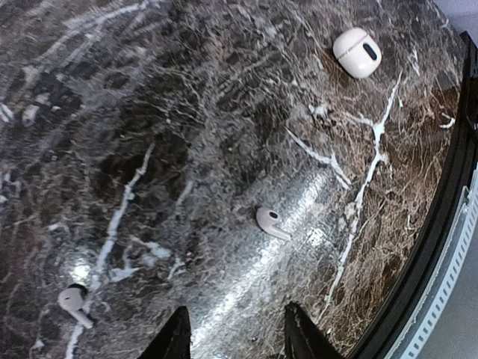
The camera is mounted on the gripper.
**Question:** What direction, left or right, puts the gripper in line with the white earbud at pixel (70, 298)?
**Answer:** Going by the photo, left.

**Question:** After a 7 in push forward along its pointing axis, is the end effector still shy of the small whitish earbud at pixel (266, 217)?
**Answer:** no

**Question:** Compute the distance along the gripper's forward axis from the finger tips to the white earbud at pixel (70, 298). Roughly is fine.
**Answer:** Around 1 in forward.

**Question:** Align with the small whitish earbud at pixel (266, 217): left or right?
**Answer:** Right, judging by the image.

